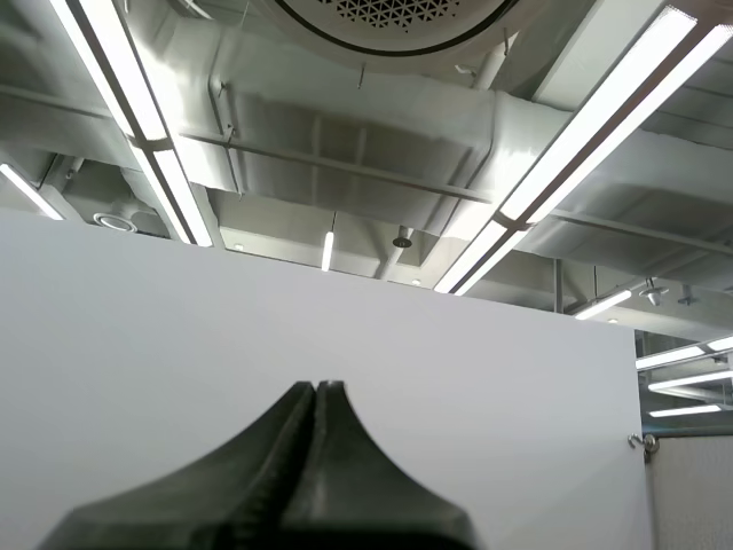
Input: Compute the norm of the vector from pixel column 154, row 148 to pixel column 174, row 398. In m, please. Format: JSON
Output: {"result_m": 1.70}
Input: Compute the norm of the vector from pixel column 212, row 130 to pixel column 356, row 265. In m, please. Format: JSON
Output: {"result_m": 1.53}
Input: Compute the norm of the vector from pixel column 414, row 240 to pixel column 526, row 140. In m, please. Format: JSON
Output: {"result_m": 1.41}
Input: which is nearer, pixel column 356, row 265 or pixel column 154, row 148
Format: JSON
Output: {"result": "pixel column 154, row 148"}
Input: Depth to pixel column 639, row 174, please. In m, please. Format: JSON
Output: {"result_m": 2.05}
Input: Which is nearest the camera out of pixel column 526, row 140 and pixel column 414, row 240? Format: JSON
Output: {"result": "pixel column 526, row 140"}
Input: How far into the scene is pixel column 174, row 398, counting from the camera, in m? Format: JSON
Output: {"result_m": 0.50}
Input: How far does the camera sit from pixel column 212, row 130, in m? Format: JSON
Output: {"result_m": 2.09}
